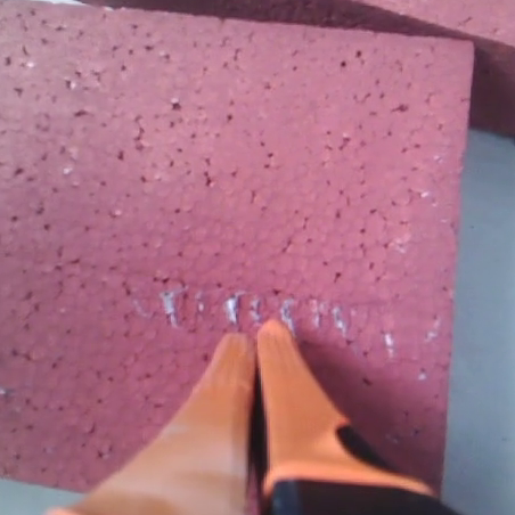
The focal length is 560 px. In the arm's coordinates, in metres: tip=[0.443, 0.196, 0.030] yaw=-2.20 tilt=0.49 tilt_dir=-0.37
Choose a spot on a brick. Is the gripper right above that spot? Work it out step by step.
Brick: pixel (133, 184)
Spot straight below the gripper: (260, 373)
Gap right in the image ≈ -0.031 m
Gap up in the image ≈ 0.042 m
Image right, in the arm's axes = (cos(yaw), sin(yaw)) = (cos(-2.20), sin(-2.20)) = (-0.589, -0.808)
Image up, in the arm's axes = (-sin(yaw), cos(yaw)) = (0.808, -0.589)
Move = gap right * image right + gap up * image up = -0.031 * (-0.589, -0.808) + 0.042 * (0.808, -0.589) = (0.052, 0.000) m
Target = tip + move = (0.443, 0.196) + (0.052, 0.000) = (0.495, 0.196) m
Distance to move = sqrt(0.052^2 + 0.000^2) = 0.052 m
Lined up (within 0.02 m)? 0.052 >= 0.02, so no
